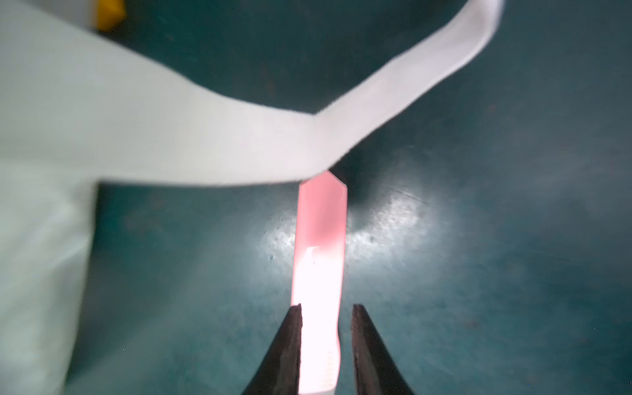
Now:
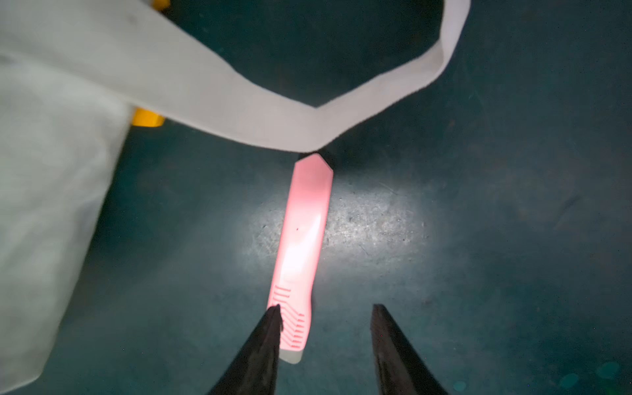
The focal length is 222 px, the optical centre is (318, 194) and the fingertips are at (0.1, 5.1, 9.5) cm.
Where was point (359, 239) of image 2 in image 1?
[385, 261]
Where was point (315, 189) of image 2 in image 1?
[328, 211]
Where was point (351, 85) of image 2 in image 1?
[357, 78]
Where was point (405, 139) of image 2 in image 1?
[432, 135]
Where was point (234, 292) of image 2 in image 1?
[248, 331]
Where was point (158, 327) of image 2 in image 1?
[173, 372]
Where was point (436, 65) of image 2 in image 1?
[475, 32]
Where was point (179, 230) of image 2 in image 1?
[178, 271]
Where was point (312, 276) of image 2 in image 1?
[336, 309]
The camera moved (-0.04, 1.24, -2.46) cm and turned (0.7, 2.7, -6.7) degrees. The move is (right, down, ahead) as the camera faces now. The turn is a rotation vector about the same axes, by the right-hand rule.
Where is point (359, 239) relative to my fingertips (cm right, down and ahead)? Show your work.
Match in image 1: (385, 261)
Lens distortion: small
Without the rotation = (385, 261) rotated by (-0.7, -2.7, 6.7) degrees = (366, 270)
Shift in y = 270 - 239 = 31 px
Pixels from centre = 270 - 194 = 76 px
Depth = (focal length × move down - pixels from centre × move ahead) / shift = (222 × 1.24 - 76 × (-2.46)) / 31 = (275.28 - (-186.96)) / 31 = 462.24 / 31 = 14.9 cm
Right of the camera ≈ 2.8 cm
Down from the camera ≈ 2.8 cm
From the fingertips = (right, down, depth) - fingertips = (2.8, 2.8, 14.9) - (0.1, 5.1, 9.5) = (2.7, -2.3, 5.4) cm
Between the fingers? no
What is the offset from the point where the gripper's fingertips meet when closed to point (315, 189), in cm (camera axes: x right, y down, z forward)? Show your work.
Match in image 1: (328, 211)
Lens distortion: small
Without the rotation = (328, 211) rotated by (-0.7, -2.7, 6.7) degrees = (315, 214)
Shift in y = 214 - 189 = 25 px
Pixels from centre = 214 - 194 = 20 px
Depth = (focal length × move down - pixels from centre × move ahead) / shift = (222 × 1.24 - 20 × (-2.46)) / 25 = (275.28 - (-49.2)) / 25 = 324.48 / 25 = 13.0 cm
Right of the camera = (x - centre x) × depth / focal length = (315 - 318) × 13.0 / 222 = -0.2 cm
Down from the camera = (y - centre y) × depth / focal length = (189 - 194) × 13.0 / 222 = -0.3 cm
From the fingertips = (right, down, depth) - fingertips = (-0.2, -0.3, 13.0) - (0.1, 5.1, 9.5) = (-0.3, -5.4, 3.5) cm
Between the fingers? no
